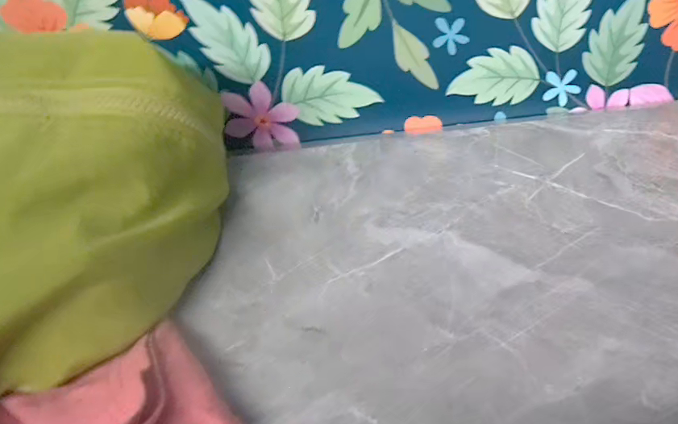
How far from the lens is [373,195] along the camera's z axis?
412mm

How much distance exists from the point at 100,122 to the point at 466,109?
25.7 centimetres

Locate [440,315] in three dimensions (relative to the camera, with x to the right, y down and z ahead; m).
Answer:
(0.058, 0.056, 0.314)

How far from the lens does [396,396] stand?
11.28 inches

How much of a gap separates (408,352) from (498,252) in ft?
0.282

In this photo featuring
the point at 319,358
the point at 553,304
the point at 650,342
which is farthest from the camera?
the point at 319,358

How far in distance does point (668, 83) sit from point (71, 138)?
42.3 cm

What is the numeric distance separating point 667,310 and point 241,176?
33.0cm

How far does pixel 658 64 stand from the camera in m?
0.415

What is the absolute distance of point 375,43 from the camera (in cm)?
45.8

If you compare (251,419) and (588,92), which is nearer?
(251,419)

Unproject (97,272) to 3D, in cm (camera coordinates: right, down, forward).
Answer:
(-11.0, 3.0, 32.8)

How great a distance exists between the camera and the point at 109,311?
1.094 feet

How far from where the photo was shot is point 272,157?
0.481 meters

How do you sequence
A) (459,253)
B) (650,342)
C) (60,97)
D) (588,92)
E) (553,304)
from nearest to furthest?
(650,342)
(553,304)
(459,253)
(60,97)
(588,92)

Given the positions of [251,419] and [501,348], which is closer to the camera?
[501,348]

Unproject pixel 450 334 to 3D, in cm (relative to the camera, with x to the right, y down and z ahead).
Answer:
(6.2, 6.5, 30.3)

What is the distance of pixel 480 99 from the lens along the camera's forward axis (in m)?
0.467

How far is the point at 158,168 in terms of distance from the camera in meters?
0.366

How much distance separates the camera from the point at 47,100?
0.379m

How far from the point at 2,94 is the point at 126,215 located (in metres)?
0.093

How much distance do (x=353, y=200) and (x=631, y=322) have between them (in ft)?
0.708

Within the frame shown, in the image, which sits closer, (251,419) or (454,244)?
(251,419)
